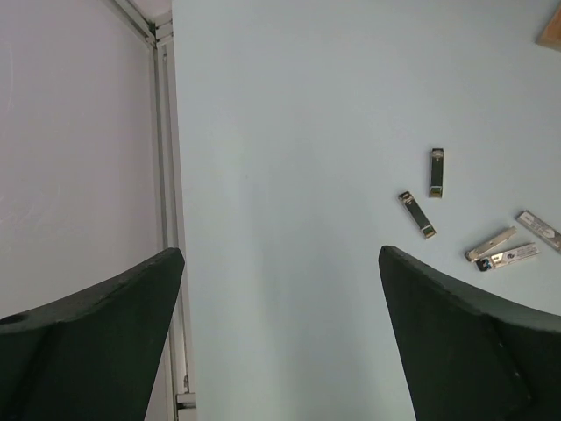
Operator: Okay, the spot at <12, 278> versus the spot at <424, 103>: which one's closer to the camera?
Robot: spot at <12, 278>
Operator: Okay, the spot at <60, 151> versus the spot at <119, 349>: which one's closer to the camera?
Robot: spot at <119, 349>
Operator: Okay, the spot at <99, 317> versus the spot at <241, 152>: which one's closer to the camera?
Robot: spot at <99, 317>
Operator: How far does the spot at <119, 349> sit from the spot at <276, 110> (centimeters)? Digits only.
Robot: 42.2
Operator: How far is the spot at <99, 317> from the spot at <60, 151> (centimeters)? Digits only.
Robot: 39.5
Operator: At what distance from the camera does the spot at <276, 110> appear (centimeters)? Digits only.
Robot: 47.4
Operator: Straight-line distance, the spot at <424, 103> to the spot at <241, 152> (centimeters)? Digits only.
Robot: 24.4
